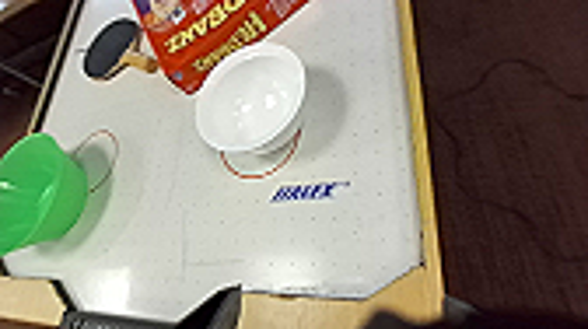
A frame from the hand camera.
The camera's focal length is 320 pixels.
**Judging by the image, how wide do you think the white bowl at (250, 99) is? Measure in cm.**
Just about 13.6 centimetres.

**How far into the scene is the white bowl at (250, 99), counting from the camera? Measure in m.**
Depth: 0.427 metres.

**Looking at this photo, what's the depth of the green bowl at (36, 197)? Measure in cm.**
That's 59.0 centimetres.

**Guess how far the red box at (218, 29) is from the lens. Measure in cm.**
46.5 centimetres.

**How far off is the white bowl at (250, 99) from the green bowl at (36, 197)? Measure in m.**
~0.476 metres

